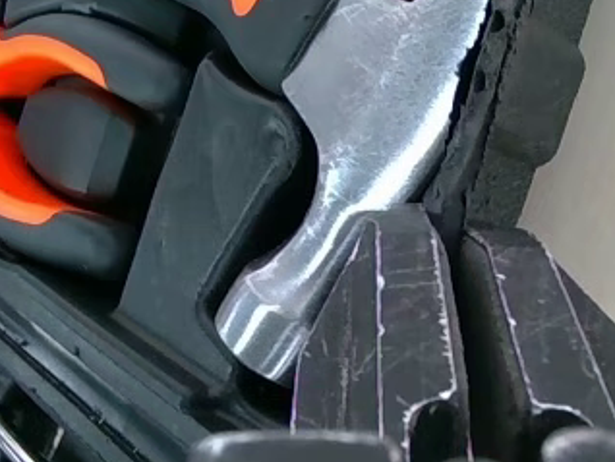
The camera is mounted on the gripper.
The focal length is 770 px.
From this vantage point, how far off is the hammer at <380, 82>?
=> about 105 mm
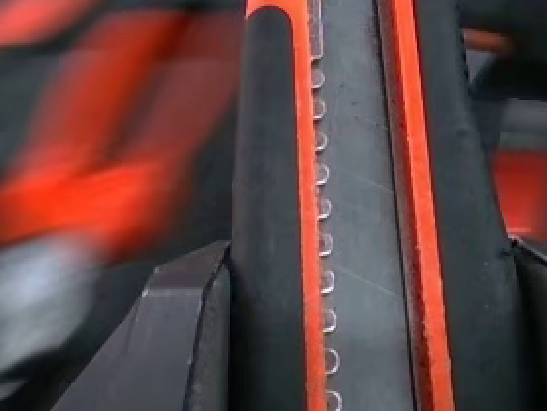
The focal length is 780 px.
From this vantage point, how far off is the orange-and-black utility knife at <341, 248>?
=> about 91 mm
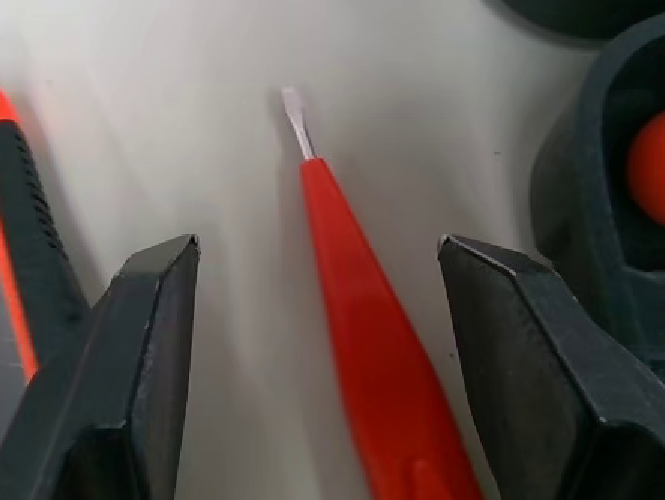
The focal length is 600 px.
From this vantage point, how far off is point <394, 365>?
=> about 104 mm
